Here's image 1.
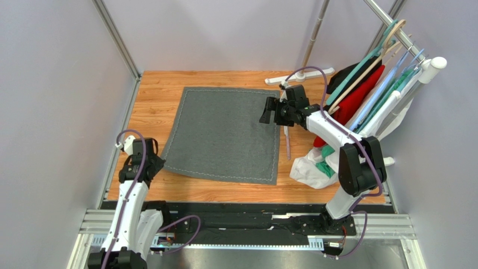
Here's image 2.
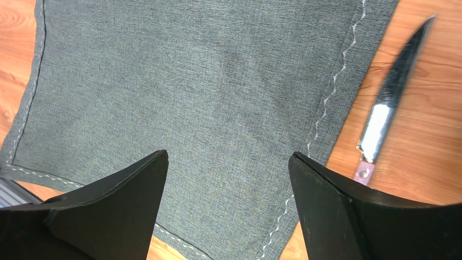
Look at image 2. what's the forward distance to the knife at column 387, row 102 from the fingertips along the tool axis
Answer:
5.8 cm
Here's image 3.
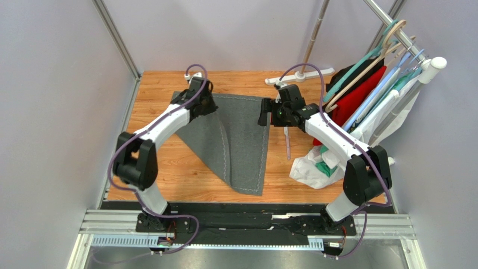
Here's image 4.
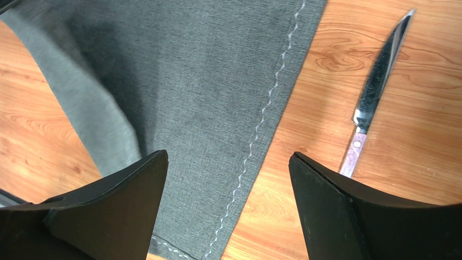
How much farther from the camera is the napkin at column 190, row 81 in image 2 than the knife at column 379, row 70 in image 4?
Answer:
4.9 cm
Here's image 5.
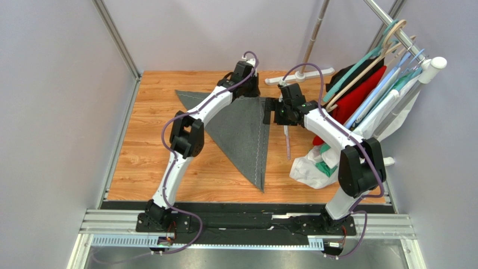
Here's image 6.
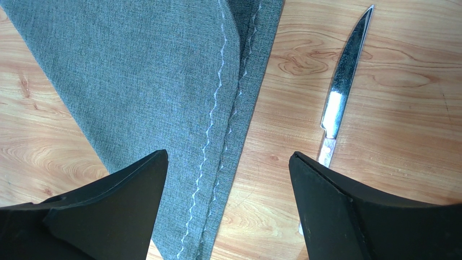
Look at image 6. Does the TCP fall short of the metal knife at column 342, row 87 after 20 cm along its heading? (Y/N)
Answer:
N
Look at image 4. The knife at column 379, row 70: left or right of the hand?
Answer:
right
